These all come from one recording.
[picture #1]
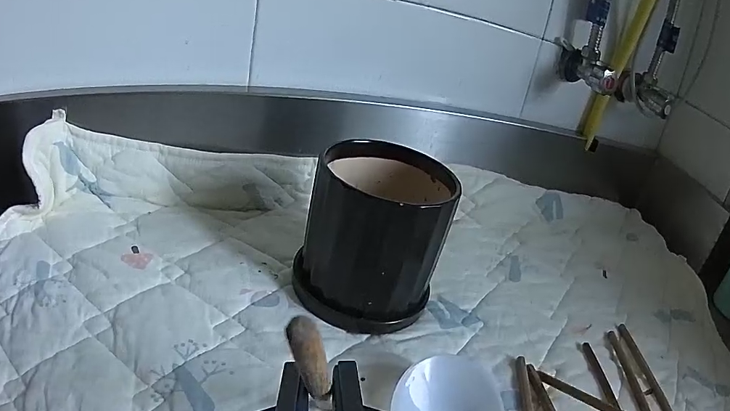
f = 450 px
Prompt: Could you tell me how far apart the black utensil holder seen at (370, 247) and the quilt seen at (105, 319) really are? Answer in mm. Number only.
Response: 196

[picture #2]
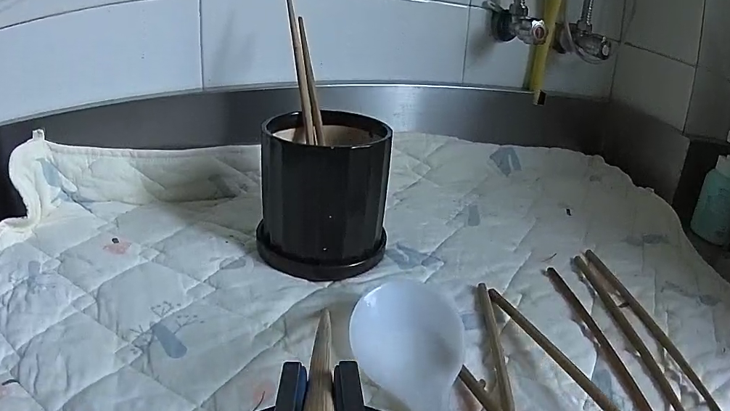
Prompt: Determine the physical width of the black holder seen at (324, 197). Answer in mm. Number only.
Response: 98

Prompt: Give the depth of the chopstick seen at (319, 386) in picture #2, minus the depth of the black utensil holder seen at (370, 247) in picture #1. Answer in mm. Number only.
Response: -177

